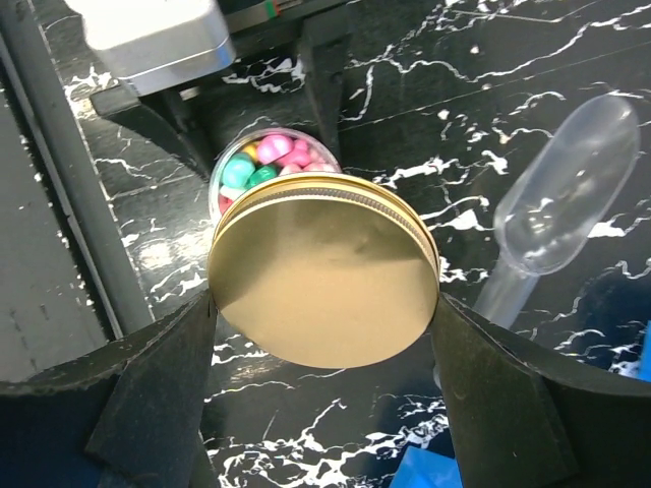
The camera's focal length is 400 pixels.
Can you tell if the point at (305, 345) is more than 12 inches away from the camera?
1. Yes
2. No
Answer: 2.
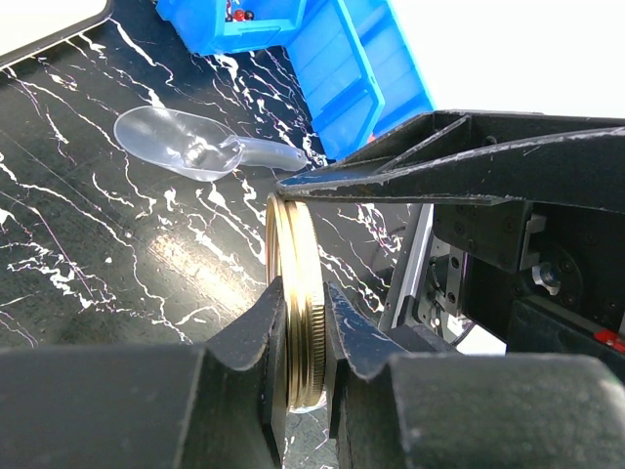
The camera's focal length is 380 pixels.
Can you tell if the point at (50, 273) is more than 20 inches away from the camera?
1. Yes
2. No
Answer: 2.
